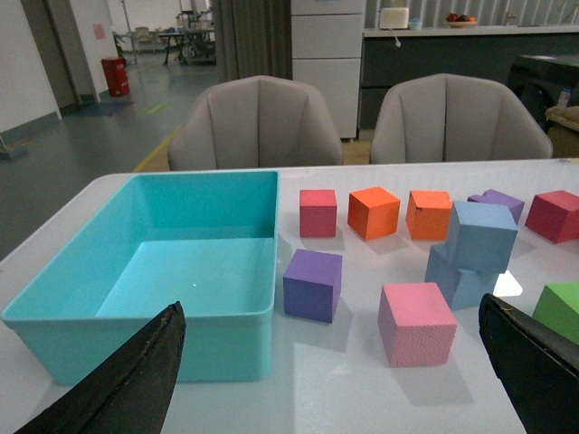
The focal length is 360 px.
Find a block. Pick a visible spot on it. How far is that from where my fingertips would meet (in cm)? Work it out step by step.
Where the fingertips would meet: pixel (321, 298), depth ≈ 10.2 cm
Block: pixel (417, 323), depth ≈ 34.3 cm
Ahead = object depth − fingertip depth = 34.3 − 10.2 = 24.1 cm
Right of the fingertips ≈ 11.3 cm
Down from the fingertips ≈ 7.5 cm
Total distance = √(ahead² + right² + down²) = √(24.1² + 11.3² + 7.5²) = 27.7 cm
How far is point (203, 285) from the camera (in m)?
0.497
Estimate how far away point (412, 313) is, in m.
0.355
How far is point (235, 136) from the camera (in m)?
1.042
